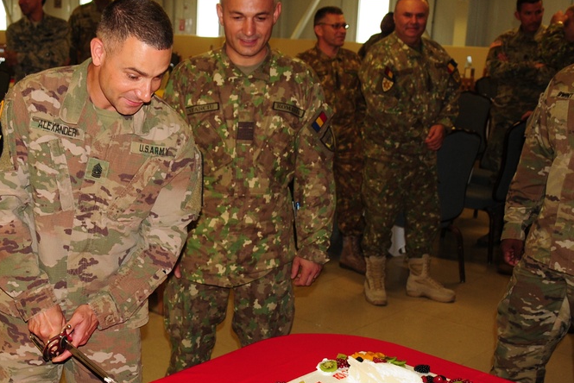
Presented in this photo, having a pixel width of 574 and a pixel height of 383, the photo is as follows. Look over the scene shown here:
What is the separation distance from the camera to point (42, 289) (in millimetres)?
1716

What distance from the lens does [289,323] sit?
8.46ft

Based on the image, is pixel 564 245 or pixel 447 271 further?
pixel 447 271

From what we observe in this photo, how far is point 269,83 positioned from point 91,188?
855mm

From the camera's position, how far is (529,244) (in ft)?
8.30

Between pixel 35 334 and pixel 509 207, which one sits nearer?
pixel 35 334

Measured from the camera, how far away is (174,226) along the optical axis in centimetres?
190

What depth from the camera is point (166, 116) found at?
1849mm

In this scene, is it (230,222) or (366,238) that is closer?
(230,222)

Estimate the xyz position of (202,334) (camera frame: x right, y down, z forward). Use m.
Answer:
(-0.30, 0.51, 2.49)

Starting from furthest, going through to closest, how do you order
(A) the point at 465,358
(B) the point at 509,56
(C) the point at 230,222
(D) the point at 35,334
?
(B) the point at 509,56
(A) the point at 465,358
(C) the point at 230,222
(D) the point at 35,334

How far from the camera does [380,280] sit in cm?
472

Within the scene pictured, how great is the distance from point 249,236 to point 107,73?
3.05 ft

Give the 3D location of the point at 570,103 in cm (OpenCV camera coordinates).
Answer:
(95, -29, 246)

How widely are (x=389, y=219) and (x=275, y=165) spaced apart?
7.55 feet

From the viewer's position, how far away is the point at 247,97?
240cm

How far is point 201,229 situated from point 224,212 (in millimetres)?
104

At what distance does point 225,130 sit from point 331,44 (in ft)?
9.81

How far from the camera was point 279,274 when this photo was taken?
251 centimetres

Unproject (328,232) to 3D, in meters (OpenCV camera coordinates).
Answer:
(0.14, 0.14, 2.50)

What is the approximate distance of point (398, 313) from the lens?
14.9ft

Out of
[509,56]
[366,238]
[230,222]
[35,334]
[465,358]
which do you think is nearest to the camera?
[35,334]

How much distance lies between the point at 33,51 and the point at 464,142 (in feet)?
12.5
